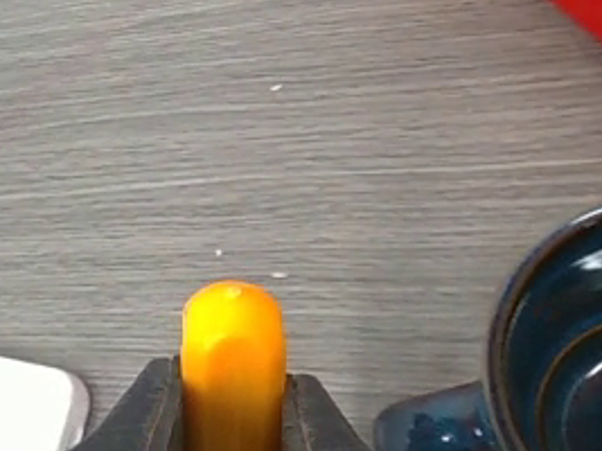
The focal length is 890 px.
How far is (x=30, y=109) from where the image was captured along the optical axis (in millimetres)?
318

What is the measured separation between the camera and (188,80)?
30.2cm

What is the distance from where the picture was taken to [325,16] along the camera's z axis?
0.29 meters

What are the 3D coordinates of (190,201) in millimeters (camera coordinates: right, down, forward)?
(-36, -7, 284)

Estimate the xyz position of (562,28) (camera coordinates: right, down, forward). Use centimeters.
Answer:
(7.7, -5.8, 26.8)

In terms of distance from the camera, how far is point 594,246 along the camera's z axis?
17.1 centimetres

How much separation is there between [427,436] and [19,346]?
164mm

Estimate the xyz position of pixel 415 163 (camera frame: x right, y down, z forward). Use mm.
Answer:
(34, -18, 266)

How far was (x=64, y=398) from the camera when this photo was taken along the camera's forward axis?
253 mm

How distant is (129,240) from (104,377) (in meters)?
0.05

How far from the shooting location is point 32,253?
29.4 cm

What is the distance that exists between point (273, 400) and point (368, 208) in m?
0.14

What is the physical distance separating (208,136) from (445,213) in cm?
8.3

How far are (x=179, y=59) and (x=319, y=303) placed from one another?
10.4 cm

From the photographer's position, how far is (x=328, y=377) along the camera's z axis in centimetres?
24.9

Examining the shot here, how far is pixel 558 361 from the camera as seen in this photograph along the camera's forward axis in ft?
0.70

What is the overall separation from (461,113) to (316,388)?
0.507 ft

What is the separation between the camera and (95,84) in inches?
12.31
